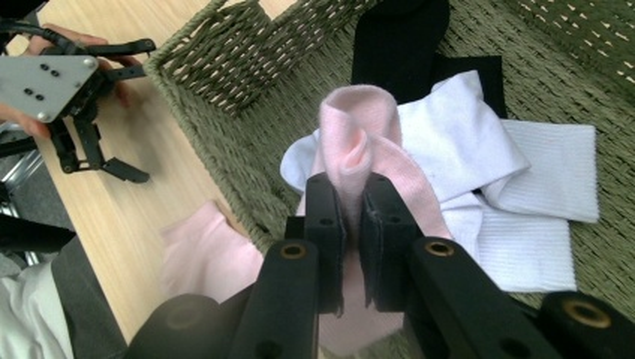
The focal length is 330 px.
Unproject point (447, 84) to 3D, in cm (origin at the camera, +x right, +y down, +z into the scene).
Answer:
(9.5, -6.9, 23.7)

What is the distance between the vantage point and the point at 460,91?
232mm

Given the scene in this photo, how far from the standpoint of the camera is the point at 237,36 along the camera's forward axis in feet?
0.777

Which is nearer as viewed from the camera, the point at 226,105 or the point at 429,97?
the point at 429,97

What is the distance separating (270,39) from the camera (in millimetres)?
260

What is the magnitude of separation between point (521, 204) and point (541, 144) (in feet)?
0.161

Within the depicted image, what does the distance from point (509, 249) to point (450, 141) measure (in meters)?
0.086

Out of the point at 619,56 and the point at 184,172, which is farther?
the point at 184,172

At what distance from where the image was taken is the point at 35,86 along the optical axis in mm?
237

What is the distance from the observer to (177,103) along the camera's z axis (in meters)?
0.204

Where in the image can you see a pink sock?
(357, 141)

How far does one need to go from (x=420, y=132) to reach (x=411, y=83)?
3.9 cm

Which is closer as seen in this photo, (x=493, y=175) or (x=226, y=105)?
(x=493, y=175)

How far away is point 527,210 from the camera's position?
0.718ft

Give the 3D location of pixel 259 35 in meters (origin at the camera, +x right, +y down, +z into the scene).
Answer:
(-0.044, -0.110, 0.248)

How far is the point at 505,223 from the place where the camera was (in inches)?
8.91

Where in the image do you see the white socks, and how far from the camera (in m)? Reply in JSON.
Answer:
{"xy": [509, 186], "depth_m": 0.222}

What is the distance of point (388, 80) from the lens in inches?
10.23
